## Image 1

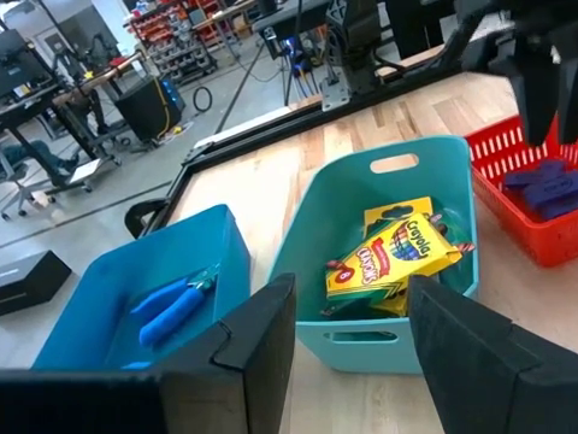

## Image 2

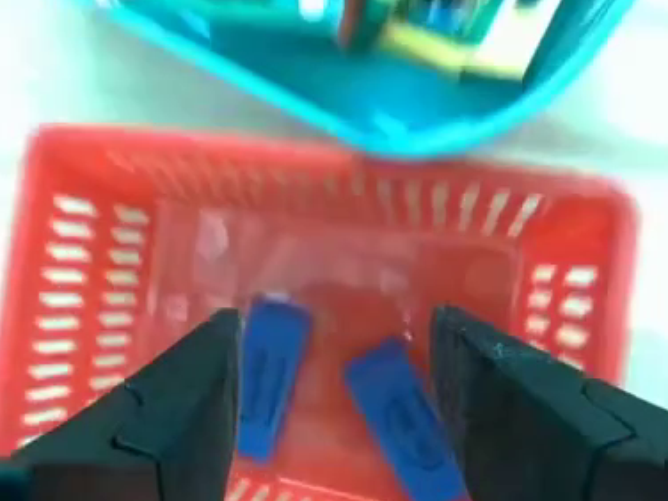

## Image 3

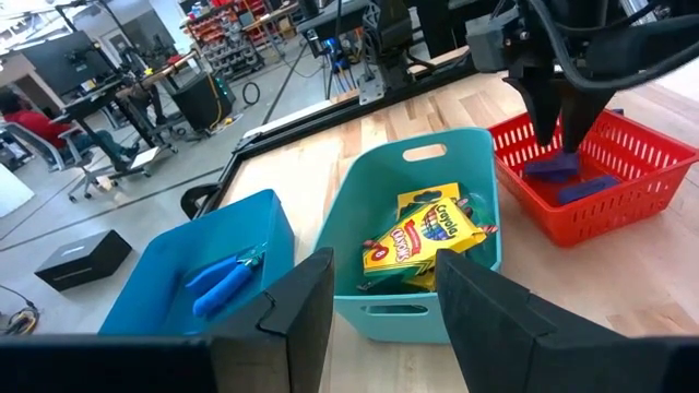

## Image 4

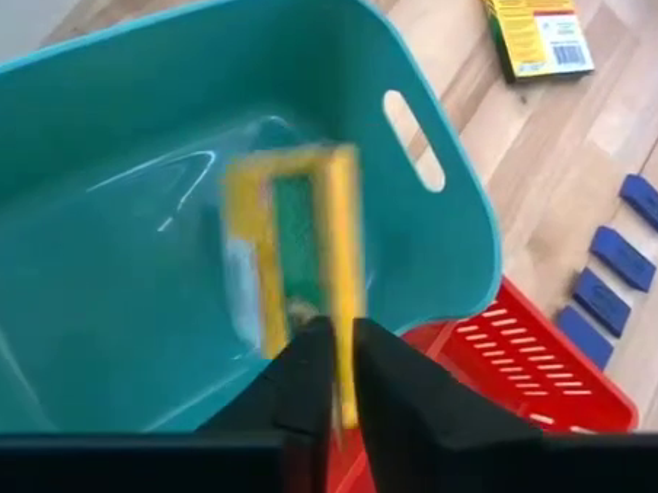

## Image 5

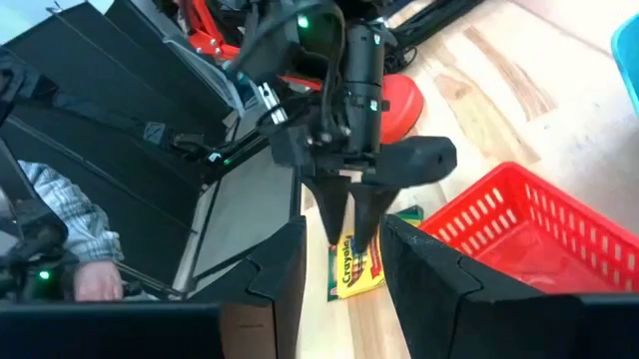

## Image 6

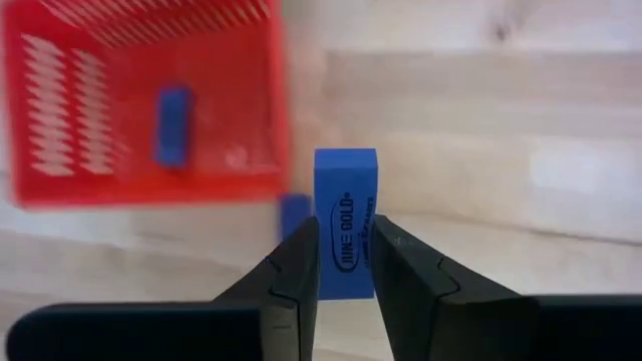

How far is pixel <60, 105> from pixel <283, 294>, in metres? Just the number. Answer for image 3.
3.65
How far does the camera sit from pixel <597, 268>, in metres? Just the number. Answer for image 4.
0.32
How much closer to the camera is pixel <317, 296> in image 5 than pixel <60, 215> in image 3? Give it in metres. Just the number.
2.86
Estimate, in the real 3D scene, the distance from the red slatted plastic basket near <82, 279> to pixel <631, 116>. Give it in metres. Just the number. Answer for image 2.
0.17
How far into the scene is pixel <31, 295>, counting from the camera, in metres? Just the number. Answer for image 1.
2.14
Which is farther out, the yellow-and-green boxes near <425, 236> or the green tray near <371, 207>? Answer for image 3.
green tray
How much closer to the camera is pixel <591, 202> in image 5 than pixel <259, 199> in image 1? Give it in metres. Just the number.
0.31
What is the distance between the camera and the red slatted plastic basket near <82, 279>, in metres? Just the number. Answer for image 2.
0.18
